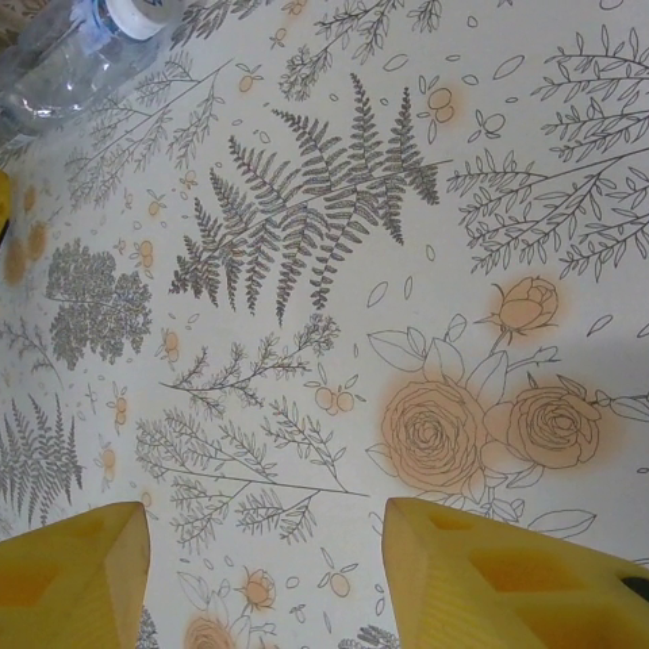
Does the distance from the fingertips to the white cap at (139, 19), in a straight line, come to at most 15 centimetres? Answer: no
Would the gripper's fingertips pass the bottle on a forward move of 20 centimetres? Answer: no
If the robot's other arm moved the bottle into line with this gripper, toward which side of the image would it move it? Answer: right
In the image, which vertical direction moves the gripper away from the bottle? Answer: down
